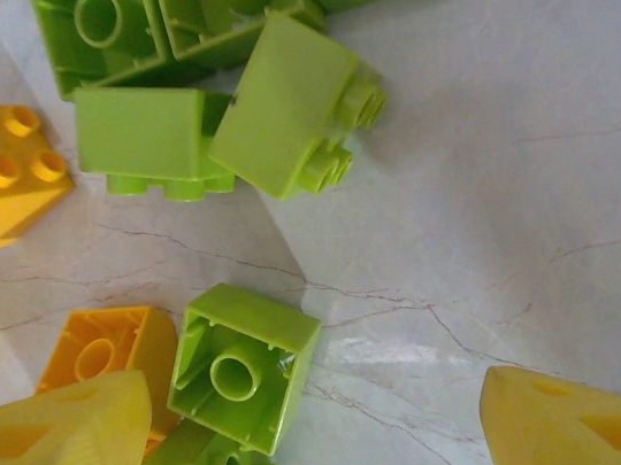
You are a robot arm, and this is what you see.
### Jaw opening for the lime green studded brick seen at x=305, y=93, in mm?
Around 24 millimeters across.

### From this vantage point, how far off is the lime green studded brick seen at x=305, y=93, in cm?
About 8.5 centimeters.

